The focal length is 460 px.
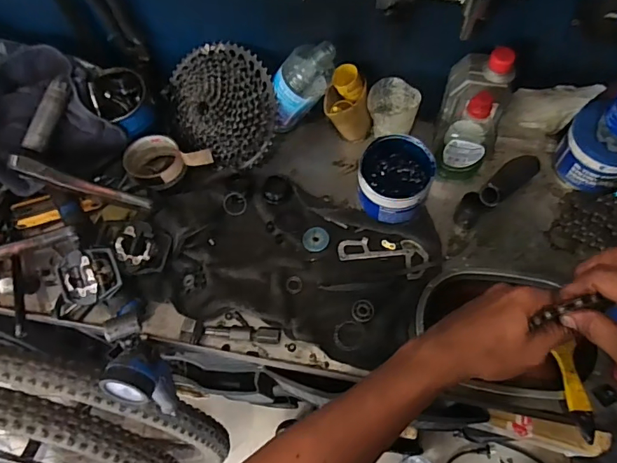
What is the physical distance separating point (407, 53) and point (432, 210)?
0.23 metres

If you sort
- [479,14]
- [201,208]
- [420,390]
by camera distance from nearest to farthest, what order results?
[420,390], [479,14], [201,208]

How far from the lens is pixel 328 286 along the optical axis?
2.025 ft

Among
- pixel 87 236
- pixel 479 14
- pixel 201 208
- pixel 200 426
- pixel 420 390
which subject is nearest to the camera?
pixel 420 390

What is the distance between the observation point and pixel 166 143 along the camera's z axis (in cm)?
72.6

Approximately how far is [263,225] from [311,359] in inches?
8.20

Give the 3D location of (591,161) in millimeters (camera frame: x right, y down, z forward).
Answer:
(387, -95, 600)

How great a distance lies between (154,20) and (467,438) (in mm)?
1250

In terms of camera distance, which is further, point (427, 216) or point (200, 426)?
point (200, 426)

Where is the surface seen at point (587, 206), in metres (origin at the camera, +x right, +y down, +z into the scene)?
(0.406, -0.037, 0.640)

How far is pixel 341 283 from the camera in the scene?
619 millimetres

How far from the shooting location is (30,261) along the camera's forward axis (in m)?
0.70

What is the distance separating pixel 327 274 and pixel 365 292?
5.8cm

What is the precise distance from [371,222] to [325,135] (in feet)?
0.61

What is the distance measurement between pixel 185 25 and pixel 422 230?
1.531ft

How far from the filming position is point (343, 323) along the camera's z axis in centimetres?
59.1

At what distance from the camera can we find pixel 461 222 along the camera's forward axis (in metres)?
0.66

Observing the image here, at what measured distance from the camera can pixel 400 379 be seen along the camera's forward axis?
35.6 cm

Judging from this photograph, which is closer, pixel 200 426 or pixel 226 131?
pixel 226 131

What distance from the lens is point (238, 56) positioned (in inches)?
26.67

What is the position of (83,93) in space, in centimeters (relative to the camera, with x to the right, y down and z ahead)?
(-33.0, -20.4, 68.8)

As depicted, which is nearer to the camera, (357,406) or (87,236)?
(357,406)

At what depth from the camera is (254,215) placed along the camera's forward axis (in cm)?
68.6
